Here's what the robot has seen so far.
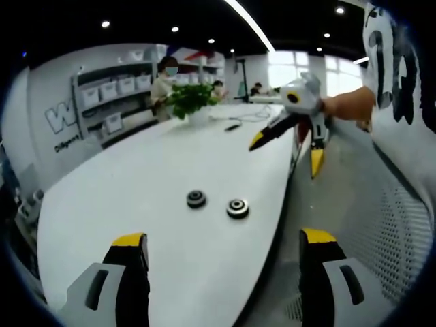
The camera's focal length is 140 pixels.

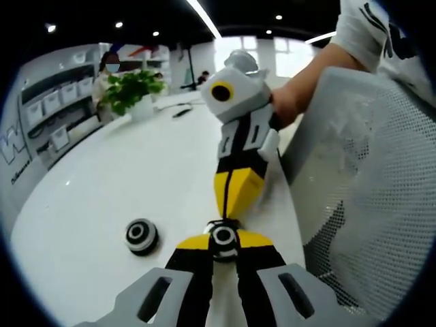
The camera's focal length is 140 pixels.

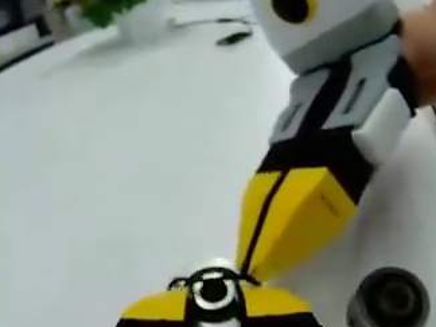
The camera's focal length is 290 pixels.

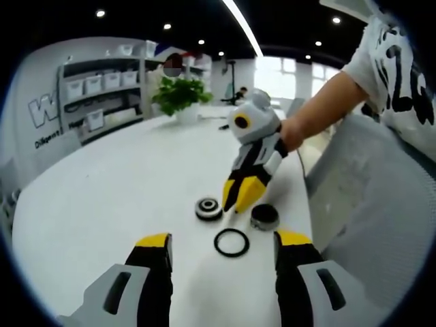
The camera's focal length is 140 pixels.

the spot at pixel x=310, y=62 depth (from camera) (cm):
326.8
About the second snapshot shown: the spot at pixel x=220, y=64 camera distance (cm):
393.2
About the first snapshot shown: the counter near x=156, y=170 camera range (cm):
45.5
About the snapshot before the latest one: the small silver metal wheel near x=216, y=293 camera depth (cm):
12.2
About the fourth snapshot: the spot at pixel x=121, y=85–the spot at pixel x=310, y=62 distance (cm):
546.5
